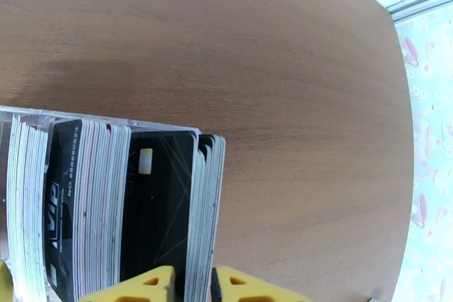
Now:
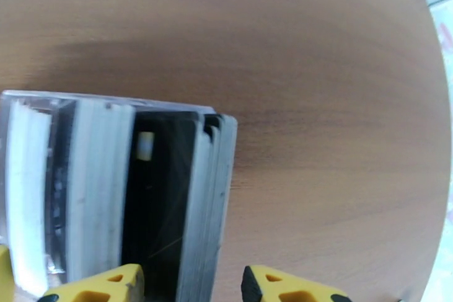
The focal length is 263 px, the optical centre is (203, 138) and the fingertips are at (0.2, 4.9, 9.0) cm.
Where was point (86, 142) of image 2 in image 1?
[88, 161]
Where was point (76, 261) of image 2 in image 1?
[80, 271]
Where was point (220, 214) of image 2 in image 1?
[212, 222]
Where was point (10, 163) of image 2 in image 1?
[9, 179]
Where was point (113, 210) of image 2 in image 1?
[114, 221]
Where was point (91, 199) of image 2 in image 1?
[93, 213]
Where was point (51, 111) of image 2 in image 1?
[47, 129]
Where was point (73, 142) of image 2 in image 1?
[77, 160]
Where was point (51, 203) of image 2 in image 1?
[46, 217]
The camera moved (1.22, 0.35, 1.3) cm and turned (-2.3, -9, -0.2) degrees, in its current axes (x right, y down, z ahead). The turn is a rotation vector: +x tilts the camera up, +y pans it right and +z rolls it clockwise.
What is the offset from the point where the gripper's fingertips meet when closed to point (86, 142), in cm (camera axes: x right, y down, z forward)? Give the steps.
Same point in image 1: (88, 161)
Lens distortion: small
Without the rotation = (88, 161) rotated by (2.3, 9, 0.2) degrees = (135, 149)
Parallax in x = 135 - 86 = 49 px
Pixels from centre = 135 - 203 = -68 px
Depth = (focal length × move right - pixels from centre × move ahead) / parallax = (263 × 1.22 - (-68) × 1.3) / 49 = (320.86 - (-88.4)) / 49 = 409.26 / 49 = 8.4 cm
Right of the camera ≈ -4.0 cm
Down from the camera ≈ 0.2 cm
From the fingertips = (right, down, depth) - fingertips = (-4.0, 0.2, 8.4) - (0.2, 4.9, 9.0) = (-4.2, -4.7, -0.6) cm
Is that point where the fingertips would close? no
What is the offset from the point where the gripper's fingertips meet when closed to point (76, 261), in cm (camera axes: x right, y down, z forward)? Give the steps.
Same point in image 1: (80, 271)
Lens distortion: small
Without the rotation = (80, 271) rotated by (2.3, 9, 0.2) degrees = (129, 251)
Parallax in x = 129 - 76 = 53 px
Pixels from centre = 129 - 203 = -74 px
Depth = (focal length × move right - pixels from centre × move ahead) / parallax = (263 × 1.22 - (-74) × 1.3) / 53 = (320.86 - (-96.2)) / 53 = 417.06 / 53 = 7.9 cm
Right of the camera ≈ -4.6 cm
Down from the camera ≈ 4.5 cm
From the fingertips = (right, down, depth) - fingertips = (-4.6, 4.5, 7.9) - (0.2, 4.9, 9.0) = (-4.8, -0.4, -1.1) cm
Is that point where the fingertips would close? maybe
